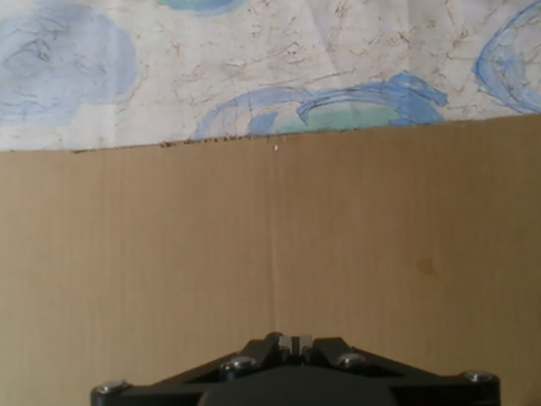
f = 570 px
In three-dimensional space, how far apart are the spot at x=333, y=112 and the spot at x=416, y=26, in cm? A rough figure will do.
9 cm
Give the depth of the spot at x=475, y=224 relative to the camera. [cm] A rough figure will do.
41 cm
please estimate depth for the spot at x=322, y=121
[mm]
434 mm
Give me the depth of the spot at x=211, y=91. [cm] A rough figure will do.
45 cm
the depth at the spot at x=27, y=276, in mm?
452 mm
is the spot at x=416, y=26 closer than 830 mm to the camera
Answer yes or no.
yes
